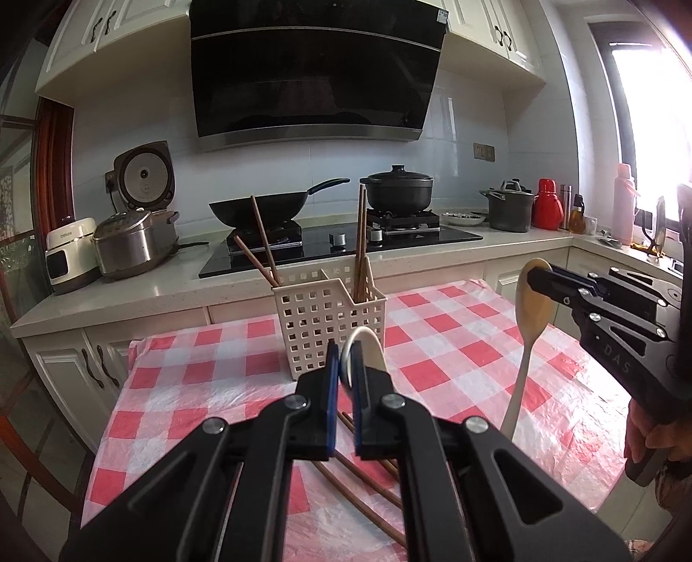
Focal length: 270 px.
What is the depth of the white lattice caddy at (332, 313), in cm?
35.3
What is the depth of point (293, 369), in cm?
35.4
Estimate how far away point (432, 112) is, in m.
1.076
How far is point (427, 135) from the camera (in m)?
1.113
